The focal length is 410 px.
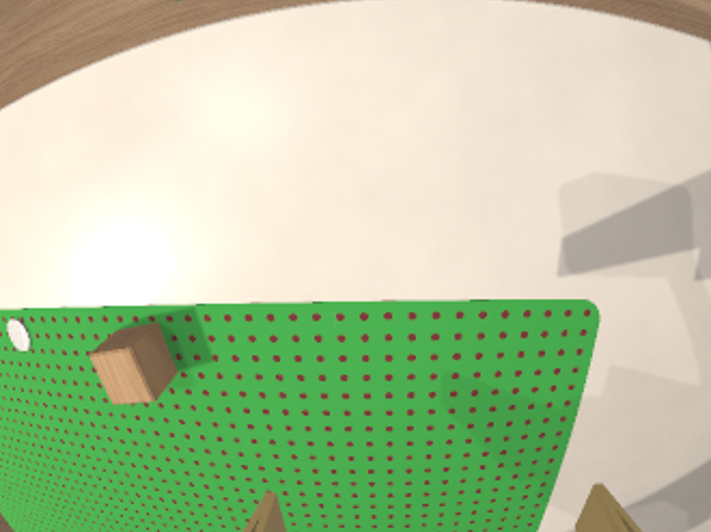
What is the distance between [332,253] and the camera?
18.9 cm

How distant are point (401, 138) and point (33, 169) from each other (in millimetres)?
209

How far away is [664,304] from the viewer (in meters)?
0.184

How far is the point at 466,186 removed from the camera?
0.176 metres

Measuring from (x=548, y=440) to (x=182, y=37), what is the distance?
0.983ft

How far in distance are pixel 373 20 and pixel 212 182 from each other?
10.3 cm

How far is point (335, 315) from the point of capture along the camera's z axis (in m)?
0.198

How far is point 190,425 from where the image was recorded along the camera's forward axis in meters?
0.226

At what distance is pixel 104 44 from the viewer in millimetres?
787

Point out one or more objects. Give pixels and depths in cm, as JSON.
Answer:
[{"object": "coin", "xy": [18, 334], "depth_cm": 21.6}, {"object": "block", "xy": [134, 365], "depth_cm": 17.8}]

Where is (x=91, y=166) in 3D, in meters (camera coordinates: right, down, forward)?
(-0.140, -0.056, 0.183)

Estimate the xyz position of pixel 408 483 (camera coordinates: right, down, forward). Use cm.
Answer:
(3.2, 13.7, 22.9)

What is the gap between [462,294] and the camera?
19.1 cm

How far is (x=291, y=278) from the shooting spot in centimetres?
19.4

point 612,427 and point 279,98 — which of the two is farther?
point 612,427

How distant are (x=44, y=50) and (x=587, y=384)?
4.382 feet

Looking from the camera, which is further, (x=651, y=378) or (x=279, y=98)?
(x=651, y=378)
